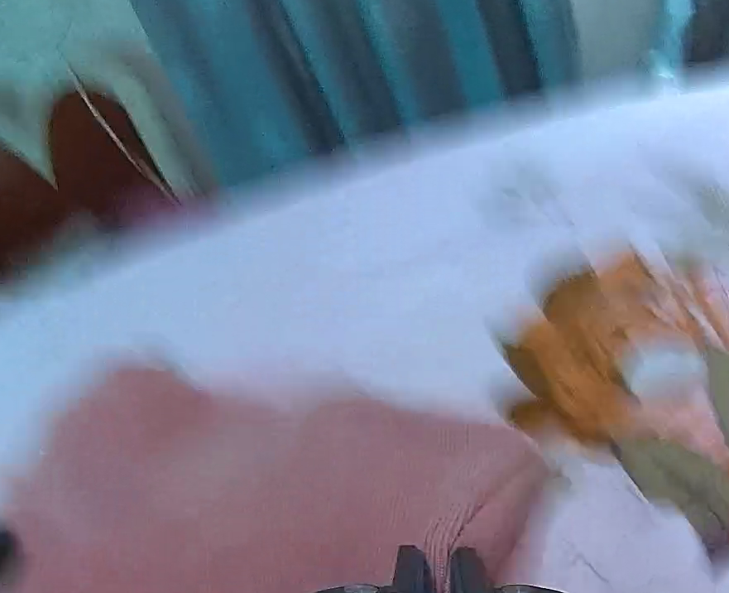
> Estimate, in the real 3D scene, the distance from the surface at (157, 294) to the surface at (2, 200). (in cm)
About 153.0 centimetres apart.
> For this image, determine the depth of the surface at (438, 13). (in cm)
It's about 111.3 centimetres away.
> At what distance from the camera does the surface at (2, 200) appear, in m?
Approximately 1.615 metres.
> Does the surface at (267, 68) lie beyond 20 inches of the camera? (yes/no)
Yes
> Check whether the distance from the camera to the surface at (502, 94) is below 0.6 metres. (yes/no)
No
